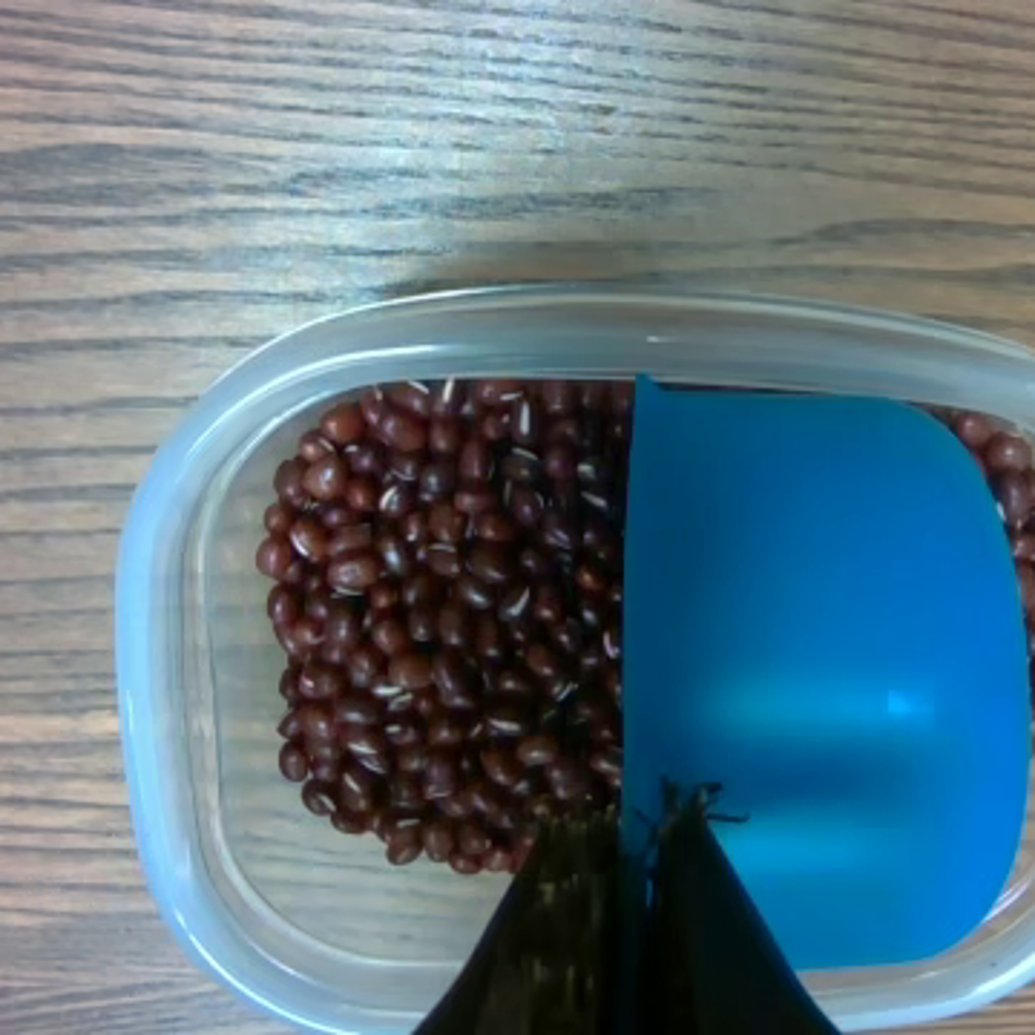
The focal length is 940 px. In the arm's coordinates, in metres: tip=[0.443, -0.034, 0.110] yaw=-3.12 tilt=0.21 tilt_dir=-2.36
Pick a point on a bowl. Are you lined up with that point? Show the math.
Bowl: pixel (214, 806)
Going straight down, the gripper lands at: (595, 618)
Error right in the picture: about -0.060 m
Error up in the picture: about -0.024 m
Picture right, in the arm's axes = (cos(yaw), sin(yaw)) = (cos(-3.12), sin(-3.12)) = (-1.000, -0.022)
Picture up, in the arm's axes = (-sin(yaw), cos(yaw)) = (0.022, -1.000)
Move = error right * picture right + error up * picture up = -0.060 * (-1.000, -0.022) + (-0.024) * (0.022, -1.000) = (0.059, 0.025) m
Goal = tip + move = (0.443, -0.034) + (0.059, 0.025) = (0.502, -0.009) m
Length of the move = sqrt(0.059^2 + 0.025^2) = 0.064 m
Lined up (within 0.02 m)? 0.064 >= 0.02, so no
